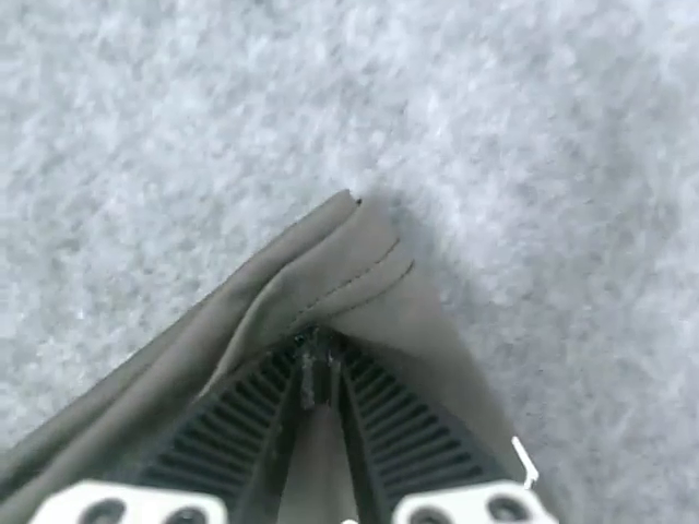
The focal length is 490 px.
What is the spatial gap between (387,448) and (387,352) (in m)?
0.038

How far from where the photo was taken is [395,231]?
0.126 meters

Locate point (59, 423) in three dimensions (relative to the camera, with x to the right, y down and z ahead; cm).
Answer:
(-7.2, 3.9, 11.8)

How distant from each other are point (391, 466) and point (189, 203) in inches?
3.02

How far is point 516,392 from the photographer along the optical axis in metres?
0.140

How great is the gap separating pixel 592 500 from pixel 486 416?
1.91 inches

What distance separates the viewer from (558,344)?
13.9cm

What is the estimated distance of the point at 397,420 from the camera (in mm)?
97

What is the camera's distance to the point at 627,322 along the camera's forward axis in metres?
0.141

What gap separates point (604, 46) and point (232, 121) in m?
0.096

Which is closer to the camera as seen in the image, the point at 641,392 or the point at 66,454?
the point at 66,454

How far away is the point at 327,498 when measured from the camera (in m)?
0.129

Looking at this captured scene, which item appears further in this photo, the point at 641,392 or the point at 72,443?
the point at 641,392

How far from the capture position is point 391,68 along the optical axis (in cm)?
12.1

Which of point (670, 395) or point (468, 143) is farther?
point (670, 395)

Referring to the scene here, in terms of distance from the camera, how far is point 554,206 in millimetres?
132

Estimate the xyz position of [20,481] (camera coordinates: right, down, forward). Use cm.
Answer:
(-8.1, 5.2, 11.7)

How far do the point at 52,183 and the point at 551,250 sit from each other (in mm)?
126

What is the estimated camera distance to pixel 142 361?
12.1 centimetres

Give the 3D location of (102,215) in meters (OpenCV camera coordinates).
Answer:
(-0.062, -0.011, 0.118)
